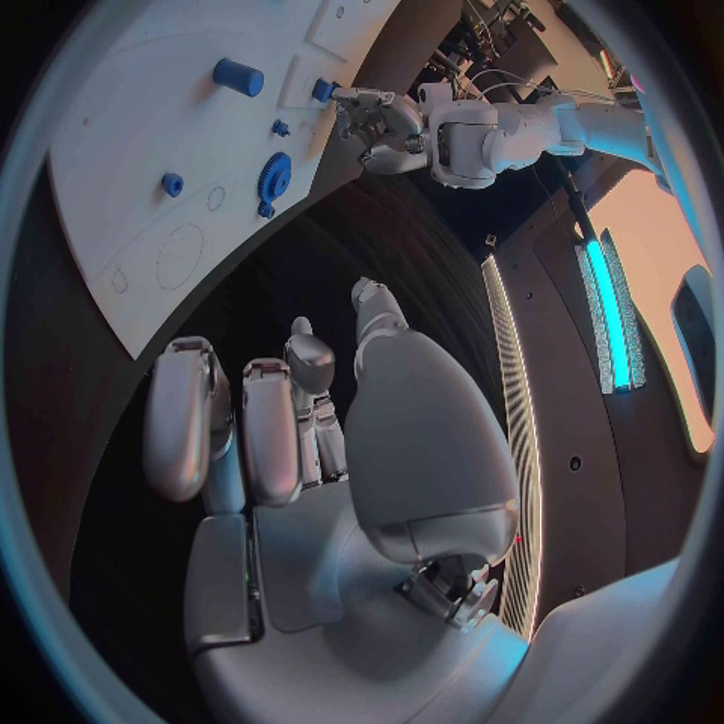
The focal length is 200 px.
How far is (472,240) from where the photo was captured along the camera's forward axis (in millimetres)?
2669

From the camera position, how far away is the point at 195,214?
0.466ft

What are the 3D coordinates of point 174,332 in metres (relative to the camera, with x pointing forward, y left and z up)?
(0.202, 0.238, 0.029)

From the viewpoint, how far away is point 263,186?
207 mm

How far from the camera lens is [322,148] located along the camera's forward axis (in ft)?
0.973

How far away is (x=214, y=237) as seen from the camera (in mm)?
190

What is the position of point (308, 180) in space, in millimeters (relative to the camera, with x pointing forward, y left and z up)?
(339, 95, 289)

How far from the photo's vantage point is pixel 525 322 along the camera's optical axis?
1.799 m

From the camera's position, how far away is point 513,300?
2073 millimetres

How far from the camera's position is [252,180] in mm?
193

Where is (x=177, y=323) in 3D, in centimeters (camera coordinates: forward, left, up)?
(20.3, 23.4, 3.9)

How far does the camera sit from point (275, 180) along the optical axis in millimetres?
214

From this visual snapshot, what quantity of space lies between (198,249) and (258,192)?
10.1cm
